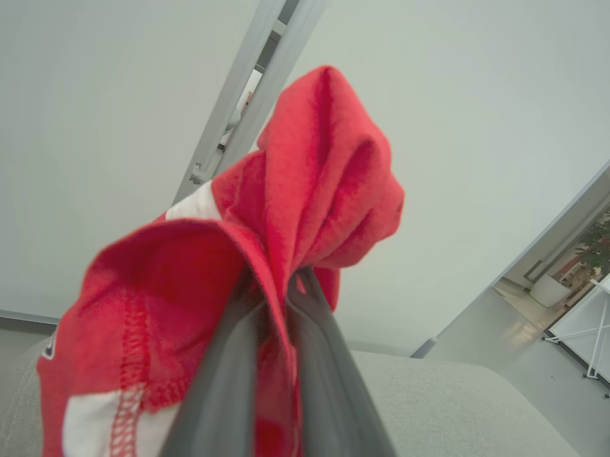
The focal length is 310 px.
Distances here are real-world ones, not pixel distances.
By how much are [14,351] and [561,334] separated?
4.209 metres

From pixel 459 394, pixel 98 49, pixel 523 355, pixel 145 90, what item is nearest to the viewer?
pixel 98 49

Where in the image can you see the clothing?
(164, 286)

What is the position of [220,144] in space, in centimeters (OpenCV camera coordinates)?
(-14.8, -14.9, 53.6)

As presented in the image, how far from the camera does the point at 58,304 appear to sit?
56.9 centimetres

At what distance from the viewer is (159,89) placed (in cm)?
44.7

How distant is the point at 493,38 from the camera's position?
0.614 metres

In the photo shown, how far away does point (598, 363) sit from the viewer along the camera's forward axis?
299.2 centimetres

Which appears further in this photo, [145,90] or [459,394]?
[459,394]

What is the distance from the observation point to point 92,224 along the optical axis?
20.20 inches

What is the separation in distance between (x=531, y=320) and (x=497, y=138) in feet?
12.049

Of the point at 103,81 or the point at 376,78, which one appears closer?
the point at 103,81

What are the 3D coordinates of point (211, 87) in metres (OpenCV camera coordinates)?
(-0.147, -0.224, 0.476)

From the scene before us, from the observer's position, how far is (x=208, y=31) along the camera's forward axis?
1.424 feet

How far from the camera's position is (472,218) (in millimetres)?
889

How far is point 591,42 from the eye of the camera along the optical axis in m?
0.707

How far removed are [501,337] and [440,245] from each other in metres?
2.297

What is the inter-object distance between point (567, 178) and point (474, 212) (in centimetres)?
31.3
